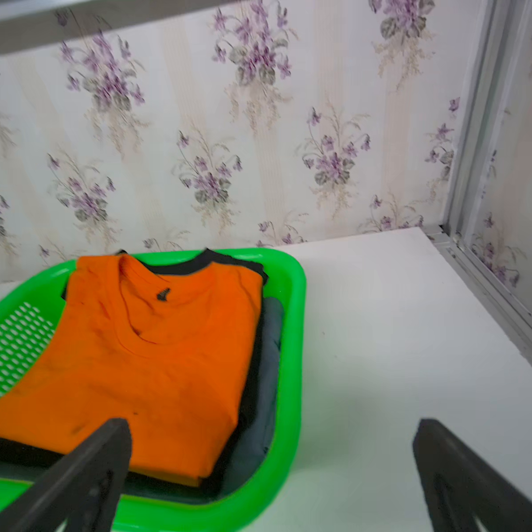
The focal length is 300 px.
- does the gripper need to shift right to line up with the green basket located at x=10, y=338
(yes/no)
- no
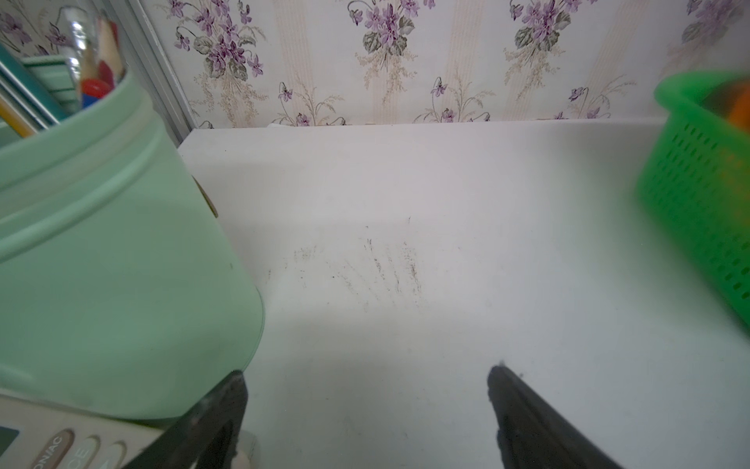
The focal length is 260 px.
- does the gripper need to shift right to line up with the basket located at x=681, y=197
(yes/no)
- yes
